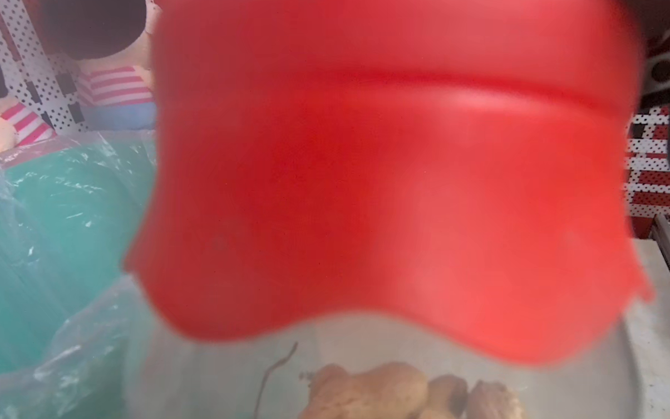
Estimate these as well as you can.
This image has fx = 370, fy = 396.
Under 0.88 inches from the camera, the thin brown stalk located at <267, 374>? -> No.
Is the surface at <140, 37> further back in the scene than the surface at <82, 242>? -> Yes.
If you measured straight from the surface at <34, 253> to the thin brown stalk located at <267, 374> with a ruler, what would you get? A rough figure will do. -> Straight line: 12 inches.
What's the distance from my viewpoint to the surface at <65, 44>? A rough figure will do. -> It's about 18 inches away.
